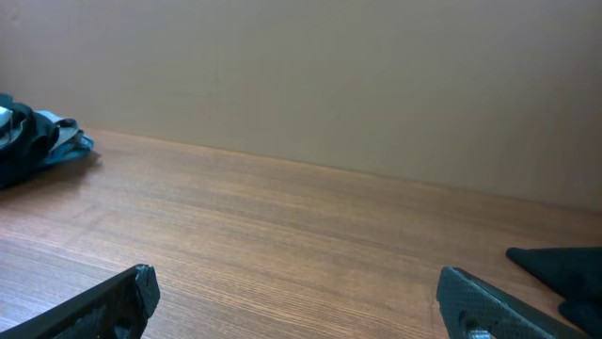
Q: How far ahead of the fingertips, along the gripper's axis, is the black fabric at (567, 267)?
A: 21.3cm
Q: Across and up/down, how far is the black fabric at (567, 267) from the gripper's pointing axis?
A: 32.4cm to the right, 18.9cm down
